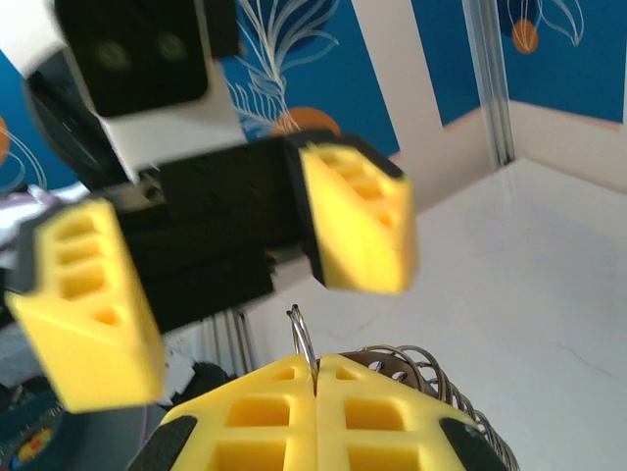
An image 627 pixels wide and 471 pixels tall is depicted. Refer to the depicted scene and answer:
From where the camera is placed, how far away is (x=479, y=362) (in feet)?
1.752

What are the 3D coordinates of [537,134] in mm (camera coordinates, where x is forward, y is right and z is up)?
(789, 467, 208)

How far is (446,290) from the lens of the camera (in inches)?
25.82

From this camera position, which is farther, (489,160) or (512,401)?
(489,160)

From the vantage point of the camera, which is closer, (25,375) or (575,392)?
(575,392)

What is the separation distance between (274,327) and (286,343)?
0.059 meters

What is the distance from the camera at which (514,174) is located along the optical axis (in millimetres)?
822

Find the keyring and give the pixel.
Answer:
(302, 339)

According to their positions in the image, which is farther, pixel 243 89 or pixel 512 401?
pixel 243 89

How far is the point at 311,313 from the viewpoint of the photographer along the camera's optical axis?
0.746m

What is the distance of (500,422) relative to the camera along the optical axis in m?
0.466

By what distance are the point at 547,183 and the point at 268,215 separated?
2.530ft

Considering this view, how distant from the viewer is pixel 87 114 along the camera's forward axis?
0.185 meters

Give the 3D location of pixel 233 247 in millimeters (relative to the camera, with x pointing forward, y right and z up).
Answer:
(160, -32, -5)

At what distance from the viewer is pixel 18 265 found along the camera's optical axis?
0.318ft

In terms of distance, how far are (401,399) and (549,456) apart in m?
0.477

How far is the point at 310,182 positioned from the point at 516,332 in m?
0.522

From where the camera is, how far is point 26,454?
715 mm
